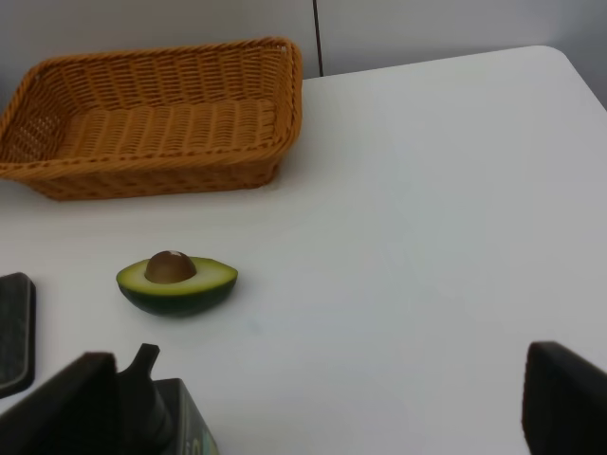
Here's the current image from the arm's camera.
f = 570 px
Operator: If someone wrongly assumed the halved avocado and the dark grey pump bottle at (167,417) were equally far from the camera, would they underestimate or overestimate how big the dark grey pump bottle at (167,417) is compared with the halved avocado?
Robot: overestimate
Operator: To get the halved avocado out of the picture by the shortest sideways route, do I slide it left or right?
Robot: left
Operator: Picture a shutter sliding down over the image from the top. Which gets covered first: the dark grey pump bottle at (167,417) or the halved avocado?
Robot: the halved avocado
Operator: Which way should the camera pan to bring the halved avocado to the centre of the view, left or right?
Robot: left
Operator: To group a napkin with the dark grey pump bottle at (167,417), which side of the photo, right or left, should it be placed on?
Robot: left
